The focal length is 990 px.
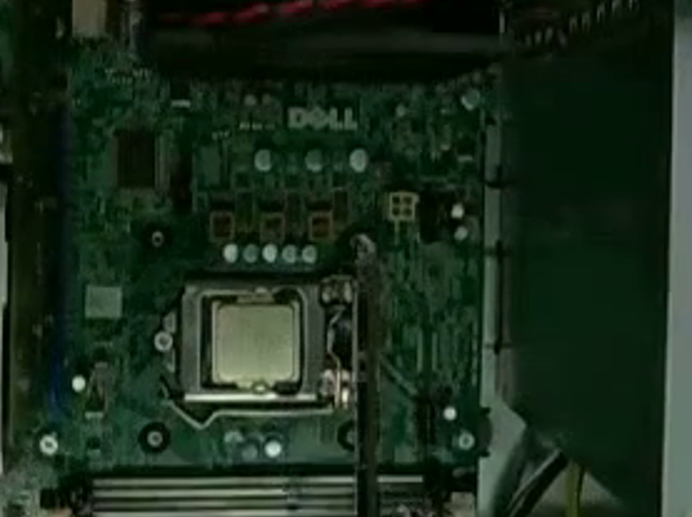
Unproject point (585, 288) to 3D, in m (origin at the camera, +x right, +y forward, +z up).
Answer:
(0.073, 0.305, -0.009)

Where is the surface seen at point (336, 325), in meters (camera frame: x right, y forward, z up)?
(-0.004, 0.380, -0.025)

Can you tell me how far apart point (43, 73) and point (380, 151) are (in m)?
0.128

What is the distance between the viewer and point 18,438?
309 millimetres

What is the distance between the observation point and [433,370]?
391 millimetres

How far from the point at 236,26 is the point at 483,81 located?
176 millimetres

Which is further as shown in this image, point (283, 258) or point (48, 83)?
point (283, 258)

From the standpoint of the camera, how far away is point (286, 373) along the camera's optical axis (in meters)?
0.378

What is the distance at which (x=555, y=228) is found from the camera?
1.092 feet

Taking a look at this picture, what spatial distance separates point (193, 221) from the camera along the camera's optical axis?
0.373 meters

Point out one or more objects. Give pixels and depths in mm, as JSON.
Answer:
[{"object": "processor socket", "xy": [256, 340], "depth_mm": 375}]

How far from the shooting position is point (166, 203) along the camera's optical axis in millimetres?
371

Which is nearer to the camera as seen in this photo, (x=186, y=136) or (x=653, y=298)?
(x=653, y=298)

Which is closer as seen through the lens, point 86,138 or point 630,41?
point 630,41

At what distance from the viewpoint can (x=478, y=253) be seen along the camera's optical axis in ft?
1.275

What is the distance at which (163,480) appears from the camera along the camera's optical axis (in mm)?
379

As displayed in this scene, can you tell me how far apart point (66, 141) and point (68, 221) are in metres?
0.030

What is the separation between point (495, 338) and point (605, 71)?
0.141 metres
